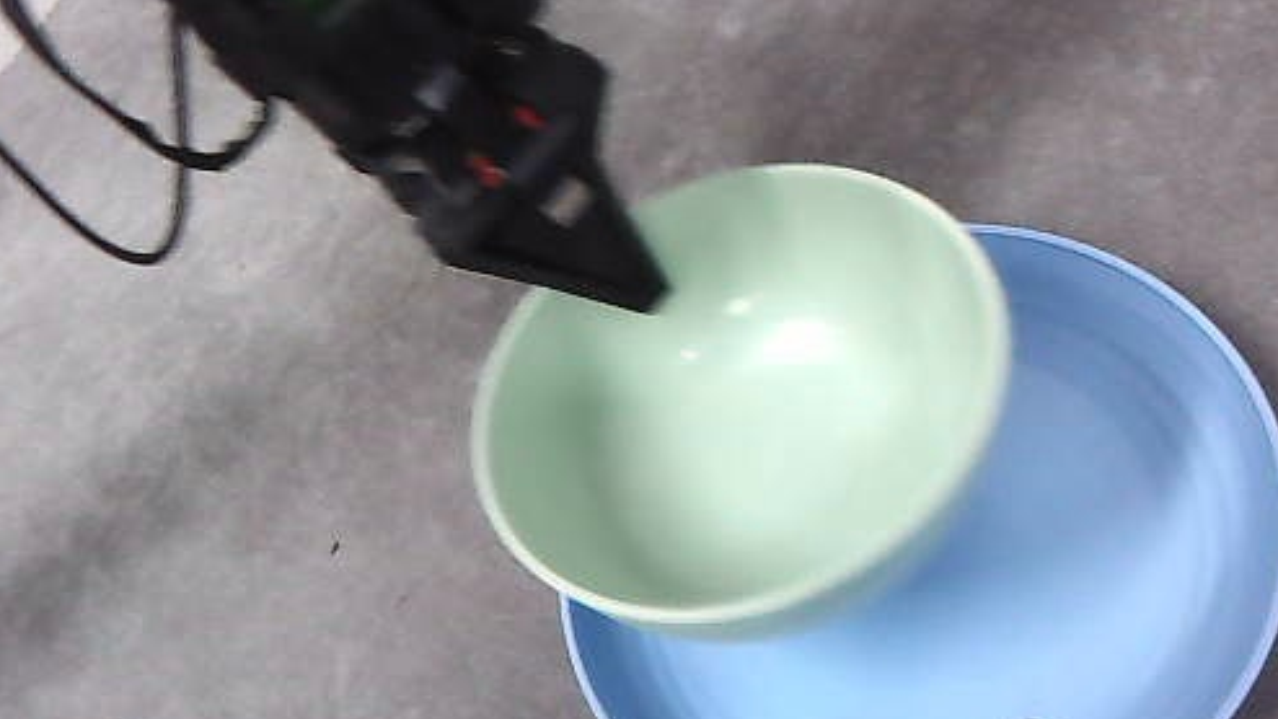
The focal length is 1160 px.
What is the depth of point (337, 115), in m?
0.274
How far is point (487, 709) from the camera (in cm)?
37.7
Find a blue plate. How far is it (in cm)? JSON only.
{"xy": [1100, 598], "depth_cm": 31.1}
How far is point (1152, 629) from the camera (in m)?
0.302
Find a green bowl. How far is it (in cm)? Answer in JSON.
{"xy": [720, 464], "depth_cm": 33.6}
